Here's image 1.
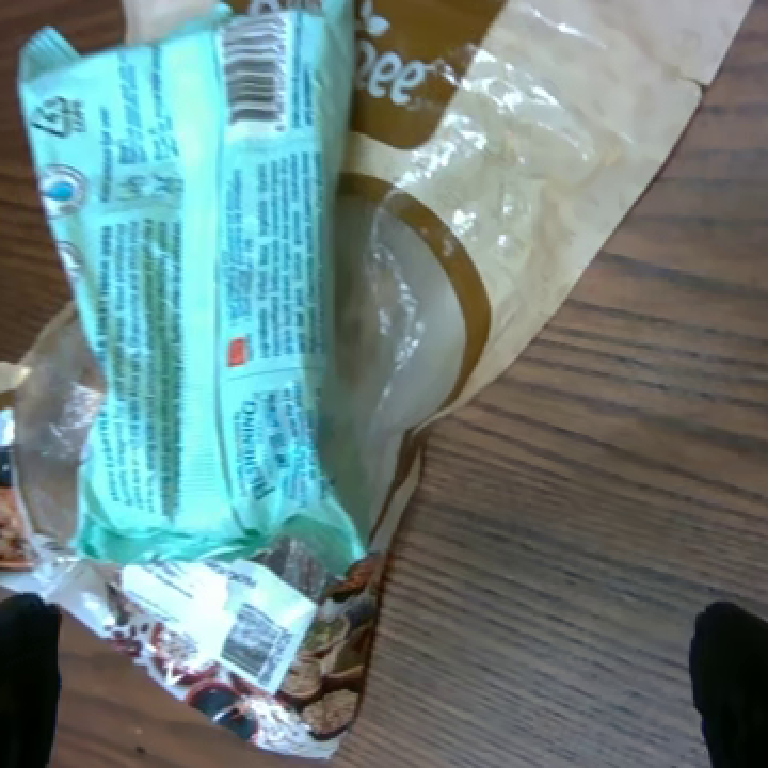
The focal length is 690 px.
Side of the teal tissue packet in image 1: left.
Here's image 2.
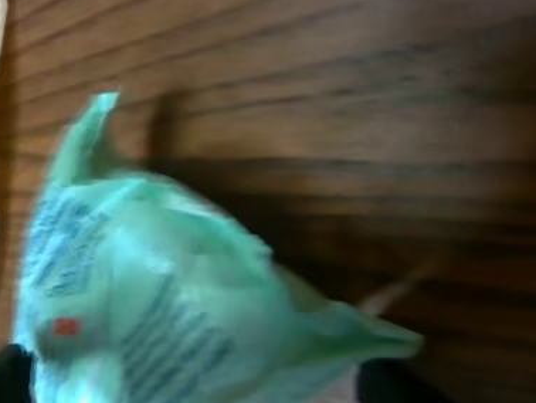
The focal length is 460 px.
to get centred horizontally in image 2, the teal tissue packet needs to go right.
